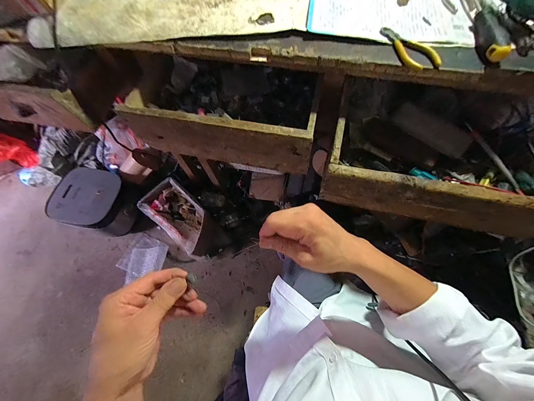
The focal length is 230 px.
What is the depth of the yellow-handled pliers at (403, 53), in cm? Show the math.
Edges: (379, 33), (442, 61)
Real span across the view ≈ 10.9 cm
Apparent span = √((442 − 379)² + (61 − 33)²) = 69 px
Depth = focal length × real span ÷ apparent span = 230 × 10.9 ÷ 69 = 36.3 cm
